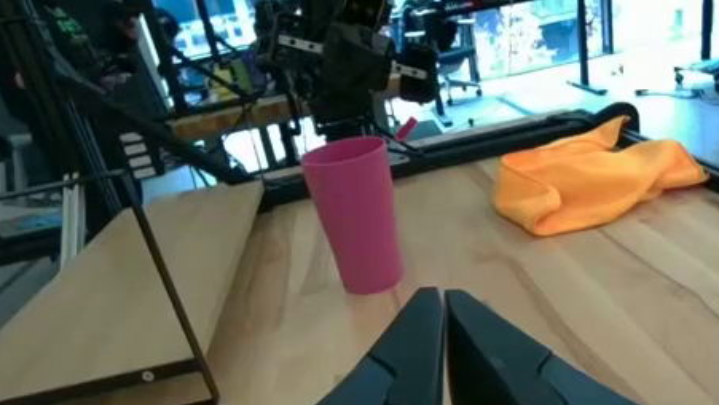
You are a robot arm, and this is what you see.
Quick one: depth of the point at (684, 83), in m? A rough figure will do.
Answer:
about 4.37 metres
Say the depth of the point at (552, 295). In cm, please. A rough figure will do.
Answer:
about 41 centimetres
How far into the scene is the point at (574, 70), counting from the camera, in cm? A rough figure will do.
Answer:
about 477 centimetres
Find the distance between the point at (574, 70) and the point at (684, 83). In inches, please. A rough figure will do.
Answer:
about 38 inches
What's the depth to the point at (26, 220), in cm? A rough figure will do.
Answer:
about 82 centimetres
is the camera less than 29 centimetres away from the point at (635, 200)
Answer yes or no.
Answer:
no
